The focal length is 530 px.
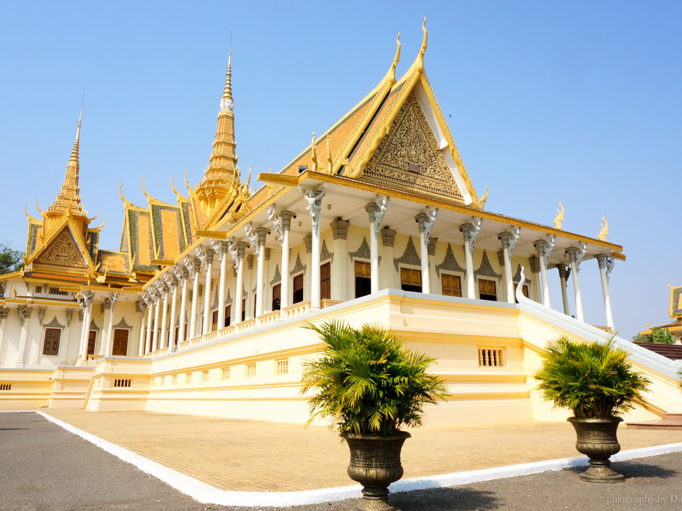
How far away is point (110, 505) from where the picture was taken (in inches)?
157

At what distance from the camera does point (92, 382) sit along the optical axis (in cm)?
2450

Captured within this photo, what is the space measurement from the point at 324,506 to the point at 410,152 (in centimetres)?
1547

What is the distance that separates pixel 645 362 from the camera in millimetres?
9985

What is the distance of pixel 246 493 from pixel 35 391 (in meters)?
30.2

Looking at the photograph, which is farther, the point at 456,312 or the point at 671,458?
the point at 456,312

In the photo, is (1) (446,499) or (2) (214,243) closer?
(1) (446,499)

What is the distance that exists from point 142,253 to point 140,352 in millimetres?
7101

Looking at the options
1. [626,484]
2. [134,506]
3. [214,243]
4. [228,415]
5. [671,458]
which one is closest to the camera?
[134,506]

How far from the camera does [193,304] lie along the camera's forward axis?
22521 millimetres

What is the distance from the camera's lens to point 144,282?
110 ft

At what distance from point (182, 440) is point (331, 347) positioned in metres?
5.54

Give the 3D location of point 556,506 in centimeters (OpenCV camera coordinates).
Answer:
(158, 184, 388)

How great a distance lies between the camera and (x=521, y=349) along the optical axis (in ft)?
40.9

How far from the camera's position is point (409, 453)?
6334mm

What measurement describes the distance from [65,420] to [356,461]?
13829 millimetres

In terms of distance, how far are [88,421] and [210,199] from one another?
74.4 feet

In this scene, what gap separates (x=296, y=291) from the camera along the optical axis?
19923 mm

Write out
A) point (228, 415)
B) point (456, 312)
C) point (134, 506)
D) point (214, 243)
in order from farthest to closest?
point (214, 243) > point (228, 415) > point (456, 312) > point (134, 506)

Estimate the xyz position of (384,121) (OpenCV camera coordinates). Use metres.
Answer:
(1.41, -4.33, 17.15)

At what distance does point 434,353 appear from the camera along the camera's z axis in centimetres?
1094

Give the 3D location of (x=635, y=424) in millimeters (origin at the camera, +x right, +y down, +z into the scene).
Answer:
(5222, 2989, 9338)

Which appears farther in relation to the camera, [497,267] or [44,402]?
[44,402]
